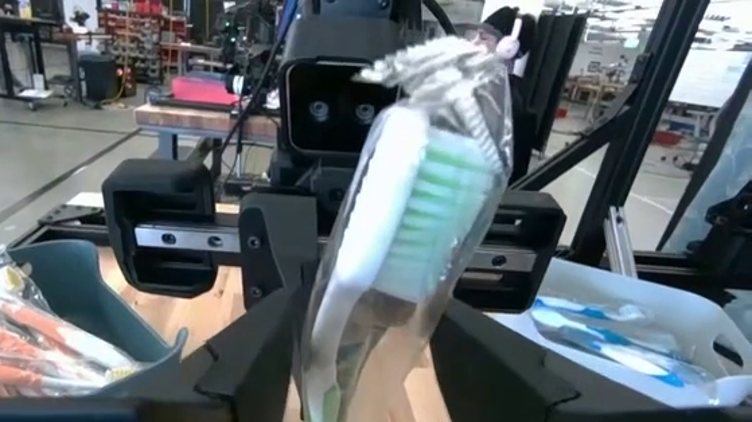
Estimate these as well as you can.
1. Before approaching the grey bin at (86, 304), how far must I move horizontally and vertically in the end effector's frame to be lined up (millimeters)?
221 mm to the left and 127 mm down.
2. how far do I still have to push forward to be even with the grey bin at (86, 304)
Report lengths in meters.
About 0.245 m.
